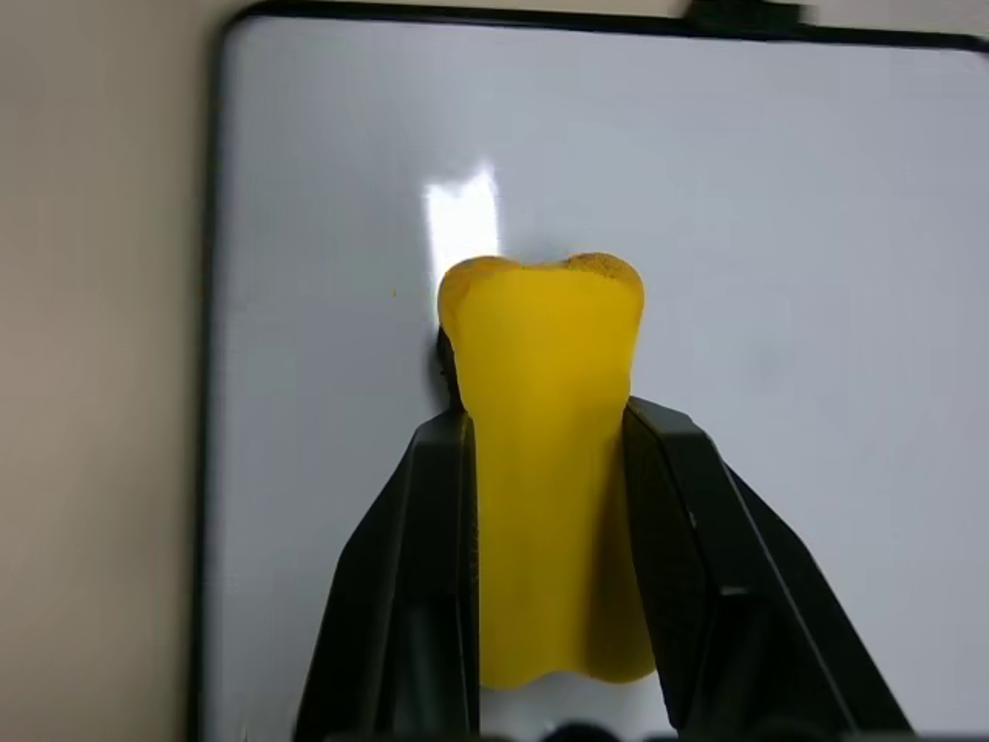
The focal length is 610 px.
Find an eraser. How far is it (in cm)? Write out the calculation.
Pixel: (544, 464)
Endpoints: (540, 264), (555, 672)
Apparent size = sqrt((555 - 540)^2 + (672 - 264)^2) = 408 px
Actual size: about 6.2 cm
Distance from the camera = focal length * actual size / apparent size = 610 * 6.2 / 408 = 9.3 cm
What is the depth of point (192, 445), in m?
0.104
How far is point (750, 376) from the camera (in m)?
0.120
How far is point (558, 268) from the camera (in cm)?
10.0
